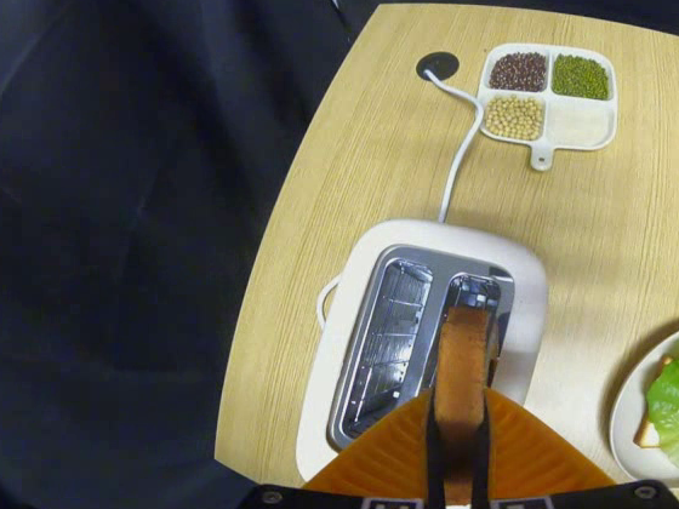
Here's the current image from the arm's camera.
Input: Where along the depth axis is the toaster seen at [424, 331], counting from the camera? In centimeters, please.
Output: 22.0cm
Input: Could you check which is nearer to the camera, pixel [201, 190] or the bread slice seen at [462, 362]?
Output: the bread slice seen at [462, 362]
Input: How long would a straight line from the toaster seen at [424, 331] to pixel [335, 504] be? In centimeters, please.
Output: 15.9cm
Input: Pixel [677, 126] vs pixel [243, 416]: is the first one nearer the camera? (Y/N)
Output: Y
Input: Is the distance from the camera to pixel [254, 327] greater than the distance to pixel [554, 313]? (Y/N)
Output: Y
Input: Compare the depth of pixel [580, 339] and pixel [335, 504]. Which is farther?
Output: pixel [580, 339]
